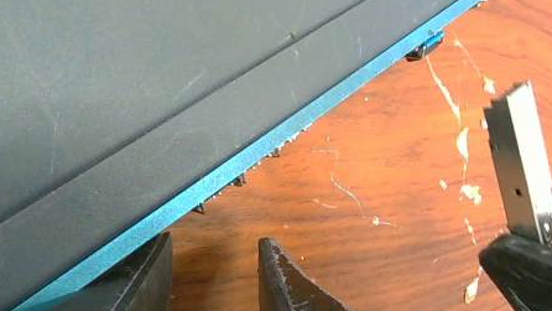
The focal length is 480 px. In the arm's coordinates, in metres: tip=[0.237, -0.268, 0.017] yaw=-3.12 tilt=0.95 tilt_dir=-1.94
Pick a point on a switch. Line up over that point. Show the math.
Switch: at (145, 17)
Where the gripper would land: (198, 245)
Gap right in the image ≈ -0.033 m
Gap up in the image ≈ 0.056 m
Image right, in the arm's axes = (cos(yaw), sin(yaw)) = (cos(-3.12), sin(-3.12)) = (-1.000, -0.022)
Image up, in the arm's axes = (-sin(yaw), cos(yaw)) = (0.022, -1.000)
Move = gap right · image right + gap up · image up = -0.033 · (-1.000, -0.022) + 0.056 · (0.022, -1.000) = (0.034, -0.055) m
Goal = tip + move = (0.237, -0.268) + (0.034, -0.055) = (0.271, -0.323) m
Distance to move = √(0.034² + (-0.055)²) = 0.065 m
Lined up before moving (within 0.02 m)? 0.065 ≥ 0.02, so no
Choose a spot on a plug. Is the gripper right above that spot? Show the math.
Plug: at (522, 160)
Where the gripper would land: (198, 245)
Gap right in the image ≈ 0.064 m
Gap up in the image ≈ 0.028 m
Image right, in the arm's axes = (cos(yaw), sin(yaw)) = (cos(-3.12), sin(-3.12)) = (-1.000, -0.022)
Image up, in the arm's axes = (-sin(yaw), cos(yaw)) = (0.022, -1.000)
Move = gap right · image right + gap up · image up = 0.064 · (-1.000, -0.022) + 0.028 · (0.022, -1.000) = (-0.063, -0.029) m
Goal = tip + move = (0.237, -0.268) + (-0.063, -0.029) = (0.174, -0.297) m
Distance to move = √((-0.063)² + (-0.029)²) = 0.069 m
Lined up (within 0.02 m)? 0.069 ≥ 0.02, so no
